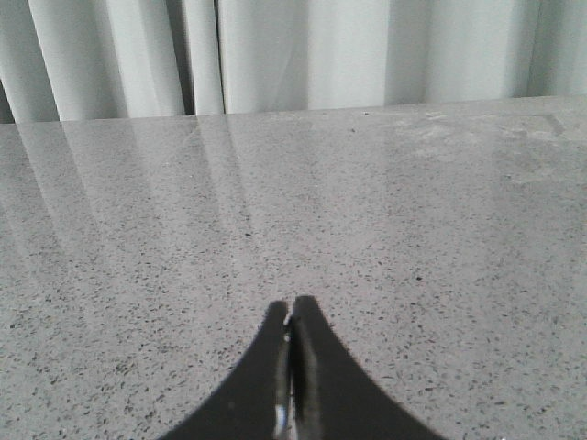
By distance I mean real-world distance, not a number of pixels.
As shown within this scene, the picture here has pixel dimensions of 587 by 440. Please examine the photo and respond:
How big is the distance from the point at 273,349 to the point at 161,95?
62.8cm

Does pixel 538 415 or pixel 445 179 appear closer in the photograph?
pixel 538 415

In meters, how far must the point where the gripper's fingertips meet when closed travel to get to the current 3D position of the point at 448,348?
0.129

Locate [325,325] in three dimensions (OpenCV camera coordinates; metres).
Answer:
(0.007, 0.025, 0.097)

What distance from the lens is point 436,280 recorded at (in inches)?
10.45

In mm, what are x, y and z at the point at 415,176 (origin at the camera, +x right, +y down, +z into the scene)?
(113, -30, 407)

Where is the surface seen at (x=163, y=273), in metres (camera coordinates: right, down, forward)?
(-0.082, 0.042, 0.293)

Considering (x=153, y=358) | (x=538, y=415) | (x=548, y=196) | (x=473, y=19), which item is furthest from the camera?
(x=473, y=19)

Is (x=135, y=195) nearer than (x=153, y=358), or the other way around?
(x=153, y=358)

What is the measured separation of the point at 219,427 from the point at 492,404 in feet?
0.539

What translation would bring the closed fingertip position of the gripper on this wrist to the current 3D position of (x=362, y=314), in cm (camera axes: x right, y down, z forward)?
(3.6, 2.5, 12.7)

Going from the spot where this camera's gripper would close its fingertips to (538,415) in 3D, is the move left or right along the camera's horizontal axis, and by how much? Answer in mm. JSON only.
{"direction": "right", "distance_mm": 96}

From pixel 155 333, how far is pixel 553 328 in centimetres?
20.3

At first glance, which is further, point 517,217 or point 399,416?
point 517,217

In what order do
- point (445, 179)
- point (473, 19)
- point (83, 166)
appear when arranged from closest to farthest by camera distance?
point (445, 179) < point (83, 166) < point (473, 19)

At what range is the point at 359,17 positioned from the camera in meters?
0.588

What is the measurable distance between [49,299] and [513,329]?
0.262m

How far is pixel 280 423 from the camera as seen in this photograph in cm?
6.7

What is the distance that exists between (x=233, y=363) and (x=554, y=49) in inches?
24.01

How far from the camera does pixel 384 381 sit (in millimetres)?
203

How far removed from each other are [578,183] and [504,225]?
0.103 m

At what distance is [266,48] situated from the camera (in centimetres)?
62.4

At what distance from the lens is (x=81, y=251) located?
1.072 ft

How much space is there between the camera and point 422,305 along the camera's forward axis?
247 millimetres

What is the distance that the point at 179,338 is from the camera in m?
0.238

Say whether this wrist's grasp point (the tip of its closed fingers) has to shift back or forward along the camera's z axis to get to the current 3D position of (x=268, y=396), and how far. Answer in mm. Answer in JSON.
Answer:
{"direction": "back", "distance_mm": 45}

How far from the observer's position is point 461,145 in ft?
1.538
